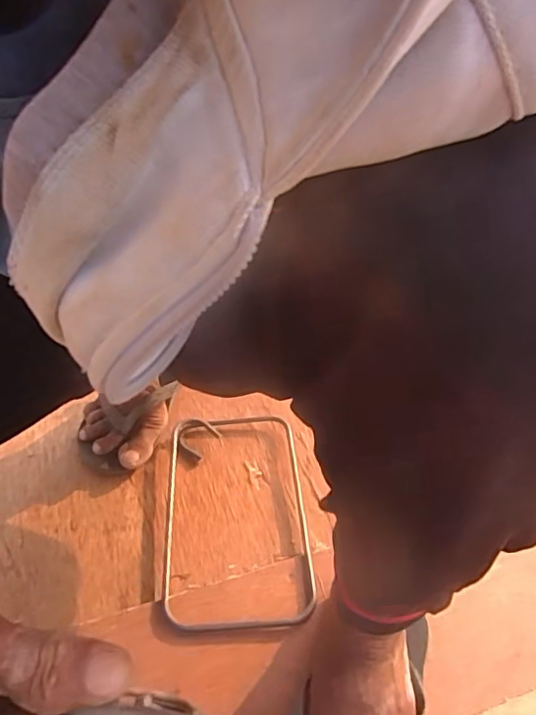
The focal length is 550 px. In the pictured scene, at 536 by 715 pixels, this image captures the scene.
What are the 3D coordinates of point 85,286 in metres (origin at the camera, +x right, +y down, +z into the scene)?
(-0.038, -0.015, 0.114)

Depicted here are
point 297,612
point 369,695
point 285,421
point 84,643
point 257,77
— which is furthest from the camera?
point 285,421

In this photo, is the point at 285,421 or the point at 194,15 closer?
the point at 194,15

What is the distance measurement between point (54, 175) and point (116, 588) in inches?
19.43

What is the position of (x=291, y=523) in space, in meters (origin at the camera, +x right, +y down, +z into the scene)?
(0.024, 0.175, 0.583)

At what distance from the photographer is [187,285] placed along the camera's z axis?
105 mm

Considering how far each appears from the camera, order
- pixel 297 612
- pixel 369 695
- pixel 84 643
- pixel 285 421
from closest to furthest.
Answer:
1. pixel 84 643
2. pixel 369 695
3. pixel 297 612
4. pixel 285 421

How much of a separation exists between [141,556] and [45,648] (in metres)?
0.372

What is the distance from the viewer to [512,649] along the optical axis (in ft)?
1.613

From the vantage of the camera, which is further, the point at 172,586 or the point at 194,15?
the point at 172,586

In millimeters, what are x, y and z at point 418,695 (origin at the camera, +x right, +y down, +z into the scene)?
(119, 266, 435)

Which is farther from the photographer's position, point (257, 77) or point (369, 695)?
point (369, 695)

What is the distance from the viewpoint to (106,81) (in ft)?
0.396

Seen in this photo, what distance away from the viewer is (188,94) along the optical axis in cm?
10.9

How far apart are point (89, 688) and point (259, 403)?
0.528 m

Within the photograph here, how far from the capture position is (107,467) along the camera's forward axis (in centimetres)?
62.7

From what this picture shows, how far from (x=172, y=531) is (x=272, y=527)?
104 mm

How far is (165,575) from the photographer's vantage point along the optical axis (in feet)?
1.741

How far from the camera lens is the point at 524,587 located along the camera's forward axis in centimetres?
52.7

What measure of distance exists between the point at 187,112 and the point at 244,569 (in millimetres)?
506

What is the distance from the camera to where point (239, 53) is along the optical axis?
4.26 inches

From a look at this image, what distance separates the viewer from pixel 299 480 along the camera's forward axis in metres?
0.624

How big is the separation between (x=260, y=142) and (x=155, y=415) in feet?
1.890
